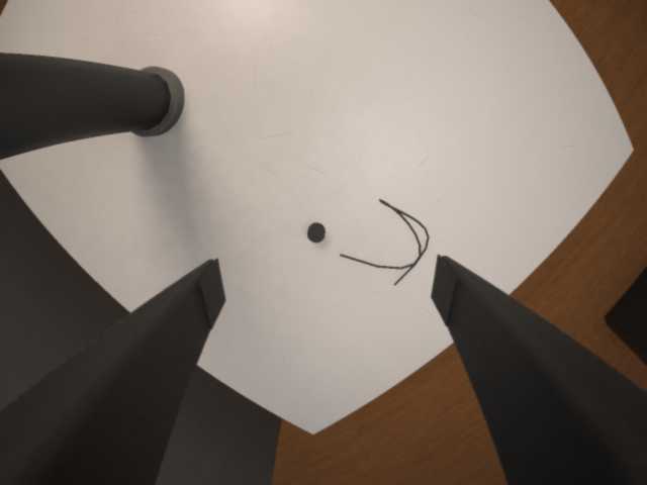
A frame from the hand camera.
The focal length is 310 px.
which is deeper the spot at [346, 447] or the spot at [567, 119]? The spot at [346, 447]
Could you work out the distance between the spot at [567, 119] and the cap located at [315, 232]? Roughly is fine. Approx. 384 mm
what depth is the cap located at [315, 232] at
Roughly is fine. Approx. 366 mm
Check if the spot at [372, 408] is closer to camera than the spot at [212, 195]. No
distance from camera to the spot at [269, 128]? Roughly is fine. Approx. 337 mm
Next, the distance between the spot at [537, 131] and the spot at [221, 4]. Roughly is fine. Approx. 427 mm
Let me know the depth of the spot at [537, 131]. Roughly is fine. Approx. 320 mm
